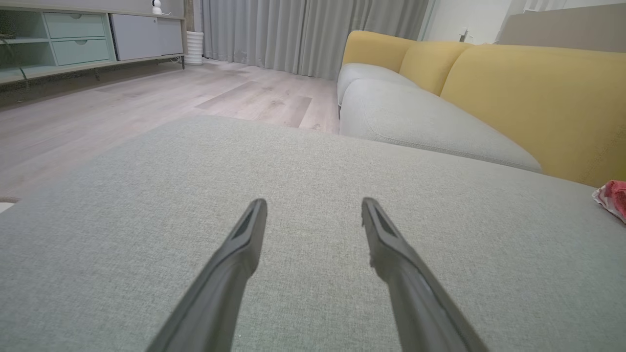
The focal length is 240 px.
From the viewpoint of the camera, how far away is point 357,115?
0.927m

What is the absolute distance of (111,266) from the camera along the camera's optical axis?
183mm

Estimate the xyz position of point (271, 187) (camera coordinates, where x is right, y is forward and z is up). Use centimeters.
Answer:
(-4.9, 28.2, -0.2)

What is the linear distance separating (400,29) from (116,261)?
3.939 meters

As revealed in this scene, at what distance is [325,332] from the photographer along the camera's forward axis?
0.168 m

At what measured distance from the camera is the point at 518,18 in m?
1.362

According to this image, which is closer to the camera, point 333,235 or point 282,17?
point 333,235

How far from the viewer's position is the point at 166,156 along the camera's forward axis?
0.319 m

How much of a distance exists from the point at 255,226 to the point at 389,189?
253mm

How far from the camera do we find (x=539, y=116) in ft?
2.528

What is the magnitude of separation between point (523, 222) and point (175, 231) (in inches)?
15.61

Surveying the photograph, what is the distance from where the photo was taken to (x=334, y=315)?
177 mm

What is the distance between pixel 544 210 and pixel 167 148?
0.544 m

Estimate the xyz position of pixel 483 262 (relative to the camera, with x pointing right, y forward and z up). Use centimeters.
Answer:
(16.9, 23.1, -7.5)

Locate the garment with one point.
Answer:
[614, 198]

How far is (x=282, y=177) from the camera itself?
302 mm

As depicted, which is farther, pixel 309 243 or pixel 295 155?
pixel 295 155

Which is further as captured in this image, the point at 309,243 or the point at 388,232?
the point at 309,243
